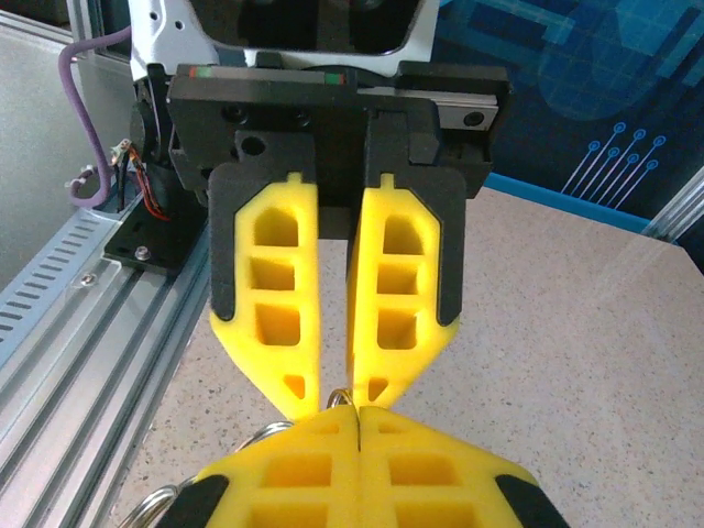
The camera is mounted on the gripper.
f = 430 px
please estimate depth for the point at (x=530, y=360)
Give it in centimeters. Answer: 45.2 centimeters.
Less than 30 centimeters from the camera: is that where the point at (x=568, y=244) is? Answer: Nope.
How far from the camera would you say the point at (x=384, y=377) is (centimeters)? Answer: 10.4 centimeters.
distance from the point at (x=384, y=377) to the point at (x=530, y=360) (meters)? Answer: 0.398 meters.
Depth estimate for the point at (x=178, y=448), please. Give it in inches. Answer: 11.8 inches.
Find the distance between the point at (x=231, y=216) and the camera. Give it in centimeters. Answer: 10.4 centimeters.
